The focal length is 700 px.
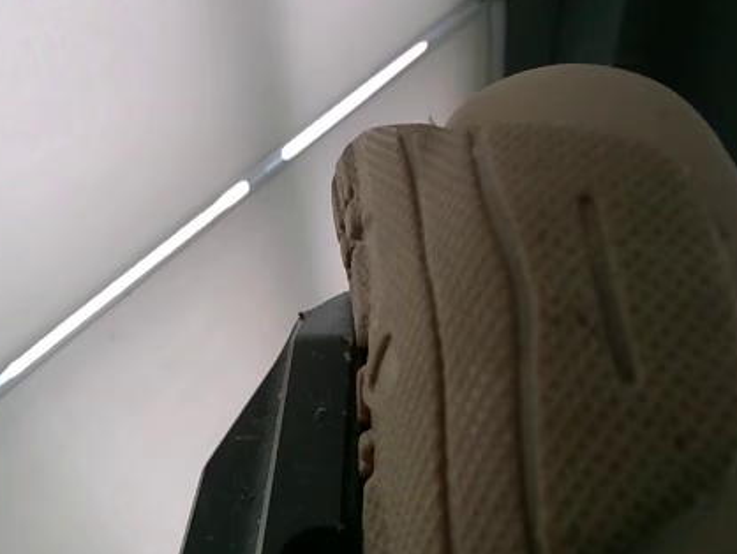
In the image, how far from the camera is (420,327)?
0.06 meters

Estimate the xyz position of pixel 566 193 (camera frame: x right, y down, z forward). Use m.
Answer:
(0.018, -0.008, 0.063)

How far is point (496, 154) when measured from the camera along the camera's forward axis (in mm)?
66

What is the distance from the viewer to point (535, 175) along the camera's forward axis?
6.4 cm

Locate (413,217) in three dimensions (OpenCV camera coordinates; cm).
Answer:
(0.4, -0.6, 6.8)

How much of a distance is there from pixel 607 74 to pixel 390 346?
0.04 m

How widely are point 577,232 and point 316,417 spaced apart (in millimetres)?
31

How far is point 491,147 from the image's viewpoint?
0.07m

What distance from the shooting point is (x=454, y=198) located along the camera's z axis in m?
0.07

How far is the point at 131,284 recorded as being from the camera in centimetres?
115.9

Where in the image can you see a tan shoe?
(580, 332)

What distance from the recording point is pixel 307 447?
0.07 m

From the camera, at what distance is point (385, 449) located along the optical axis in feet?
0.21

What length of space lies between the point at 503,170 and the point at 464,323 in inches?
0.59
